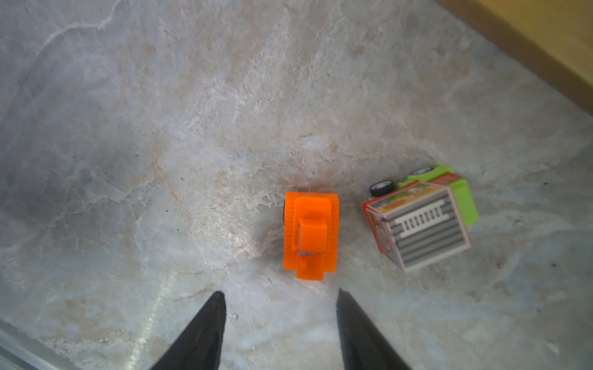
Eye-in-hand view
In this image, the depth of the spot at (424, 274) is roughly 124 mm.
In this image, the depth of the spot at (204, 19) is roughly 119 mm.
In this image, the depth of the spot at (283, 122) is roughly 121 mm.
In this image, the depth of the spot at (410, 231) is roughly 85 mm.
In this image, the depth of the spot at (73, 314) is roughly 147 mm.
In this image, the depth of the spot at (203, 70) is roughly 122 mm.
The vector from the spot at (204, 19) to the spot at (424, 274) has a length of 190 mm.
